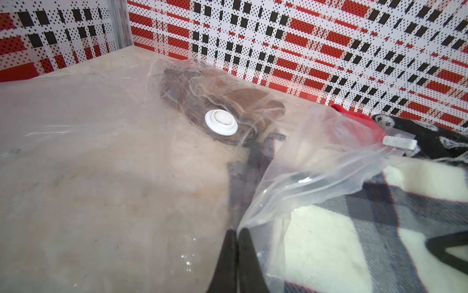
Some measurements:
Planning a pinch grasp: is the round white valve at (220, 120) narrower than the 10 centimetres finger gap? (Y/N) Y
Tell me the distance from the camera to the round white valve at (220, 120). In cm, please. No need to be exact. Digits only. 29
